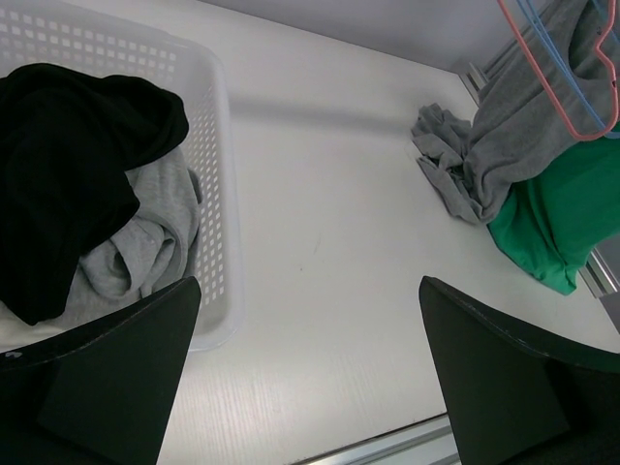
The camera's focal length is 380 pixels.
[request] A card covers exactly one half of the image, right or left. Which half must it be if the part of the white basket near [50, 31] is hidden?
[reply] left
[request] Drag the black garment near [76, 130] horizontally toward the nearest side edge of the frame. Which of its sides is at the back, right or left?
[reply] right
